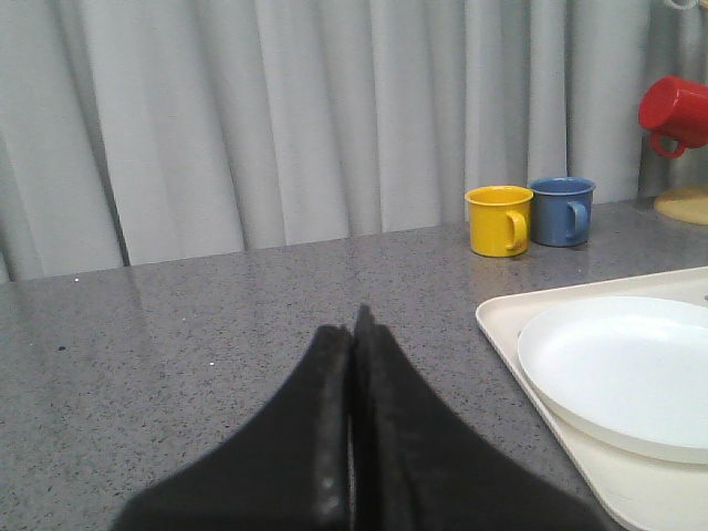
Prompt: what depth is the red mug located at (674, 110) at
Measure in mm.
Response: 643 millimeters.

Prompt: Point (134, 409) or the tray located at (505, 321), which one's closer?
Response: That's point (134, 409).

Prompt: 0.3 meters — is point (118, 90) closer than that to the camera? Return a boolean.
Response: false

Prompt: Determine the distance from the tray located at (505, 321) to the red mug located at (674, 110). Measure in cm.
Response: Best guess: 35.7 centimeters.

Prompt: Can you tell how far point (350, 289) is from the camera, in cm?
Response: Roughly 60.6 centimeters from the viewpoint.

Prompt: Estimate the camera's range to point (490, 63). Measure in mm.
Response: Roughly 708 millimeters from the viewpoint.

